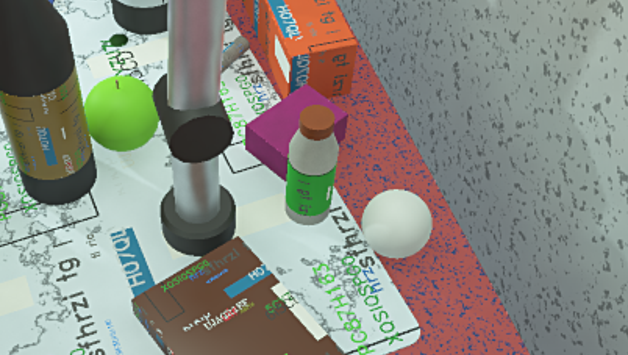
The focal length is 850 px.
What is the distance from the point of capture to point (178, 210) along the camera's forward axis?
0.768 metres

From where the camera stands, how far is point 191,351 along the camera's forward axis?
27.53 inches

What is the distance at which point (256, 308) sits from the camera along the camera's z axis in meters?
0.731

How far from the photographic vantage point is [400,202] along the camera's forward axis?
768 millimetres

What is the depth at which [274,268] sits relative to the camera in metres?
0.788

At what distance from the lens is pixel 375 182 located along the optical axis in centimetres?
86.7

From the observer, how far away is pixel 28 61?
2.212ft

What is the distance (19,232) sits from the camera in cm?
79.2
